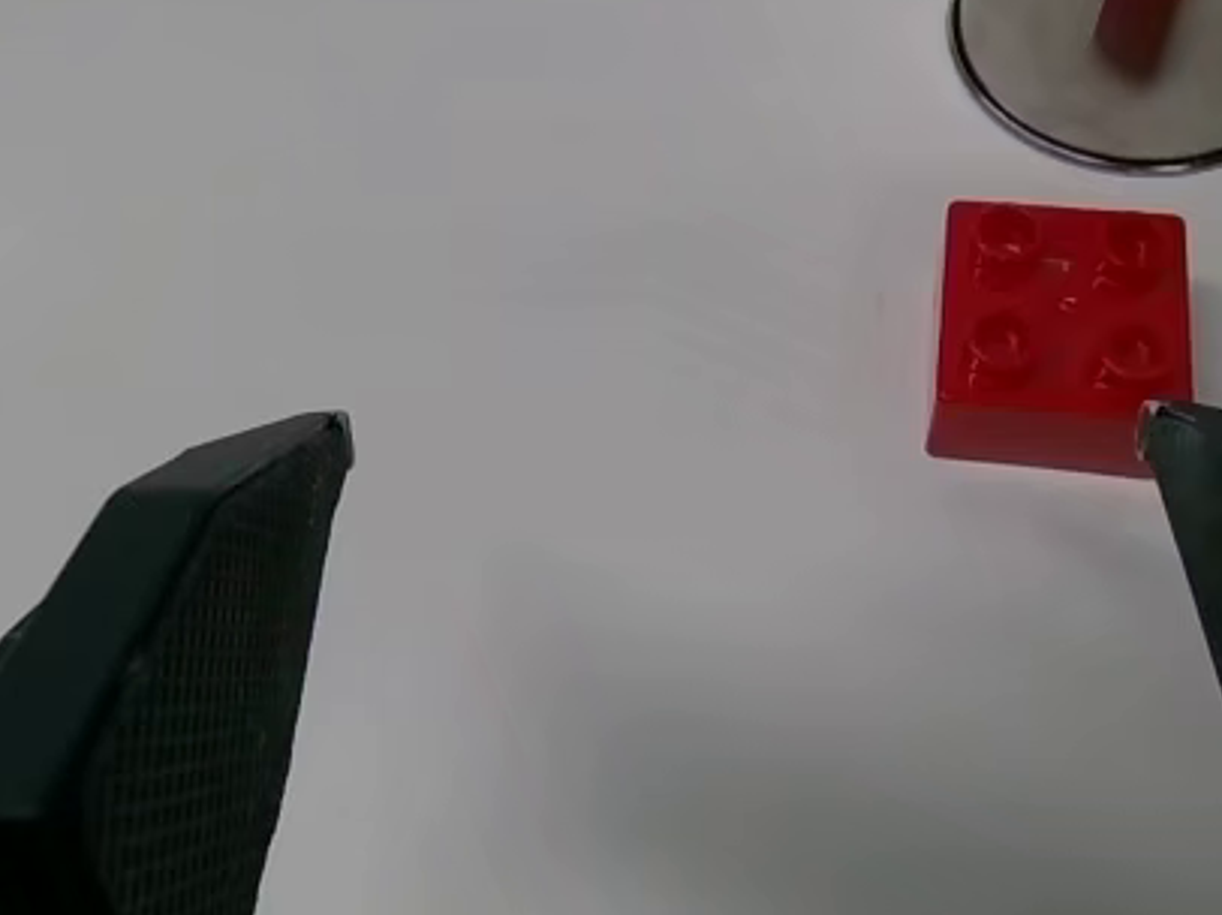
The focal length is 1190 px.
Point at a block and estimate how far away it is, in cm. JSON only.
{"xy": [1063, 332], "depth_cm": 15.6}
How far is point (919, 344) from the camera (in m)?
0.18
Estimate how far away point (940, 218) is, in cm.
19.3
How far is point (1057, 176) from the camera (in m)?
0.20
